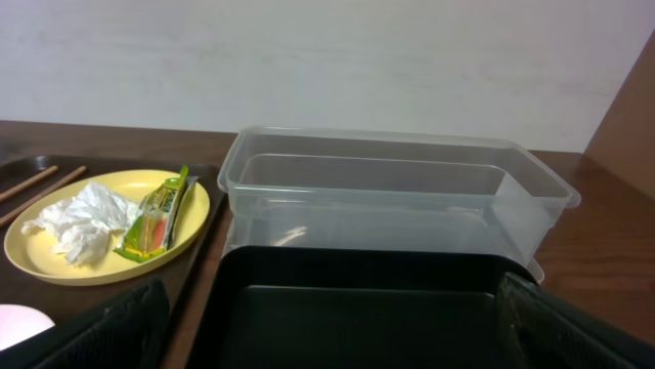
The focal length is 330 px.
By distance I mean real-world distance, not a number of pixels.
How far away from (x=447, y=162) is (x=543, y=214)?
12.4cm

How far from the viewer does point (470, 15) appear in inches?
19.43

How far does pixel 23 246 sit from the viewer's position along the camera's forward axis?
1.017ft

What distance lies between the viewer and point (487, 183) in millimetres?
395

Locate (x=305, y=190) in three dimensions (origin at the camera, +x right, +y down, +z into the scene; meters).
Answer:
(-0.016, 0.006, 0.273)

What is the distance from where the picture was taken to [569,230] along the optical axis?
401 mm

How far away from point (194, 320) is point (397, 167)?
0.864 feet

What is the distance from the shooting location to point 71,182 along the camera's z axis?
420 millimetres

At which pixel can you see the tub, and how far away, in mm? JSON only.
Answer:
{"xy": [399, 195], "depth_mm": 278}

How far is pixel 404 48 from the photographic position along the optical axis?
1.700ft

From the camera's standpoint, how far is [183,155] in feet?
1.672

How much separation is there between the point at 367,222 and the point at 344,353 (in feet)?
0.344

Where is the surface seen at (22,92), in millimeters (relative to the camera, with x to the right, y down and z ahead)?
(-518, -155, 564)

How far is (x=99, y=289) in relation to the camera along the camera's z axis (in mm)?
286

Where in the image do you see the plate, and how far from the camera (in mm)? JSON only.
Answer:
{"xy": [41, 256], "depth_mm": 307}

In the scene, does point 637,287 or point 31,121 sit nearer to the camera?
point 637,287

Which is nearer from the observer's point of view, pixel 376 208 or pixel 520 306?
pixel 520 306

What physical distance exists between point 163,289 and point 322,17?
49.2 centimetres
